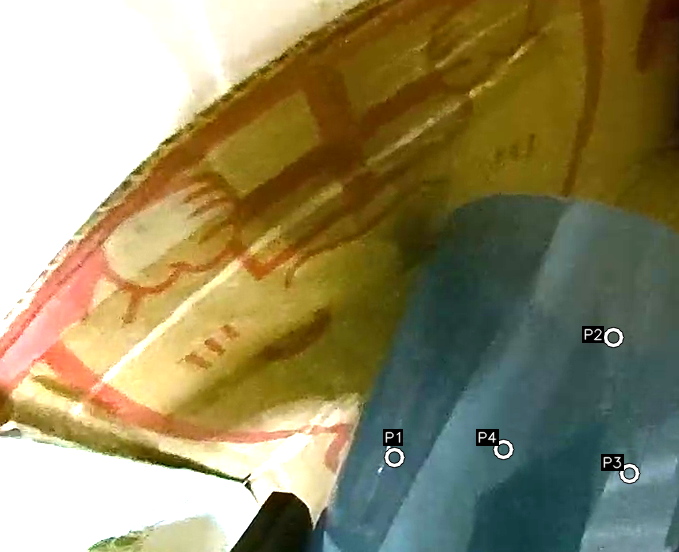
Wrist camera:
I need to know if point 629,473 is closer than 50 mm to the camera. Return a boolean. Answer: false
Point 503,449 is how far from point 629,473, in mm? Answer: 20
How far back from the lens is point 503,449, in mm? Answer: 83
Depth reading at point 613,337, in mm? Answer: 83
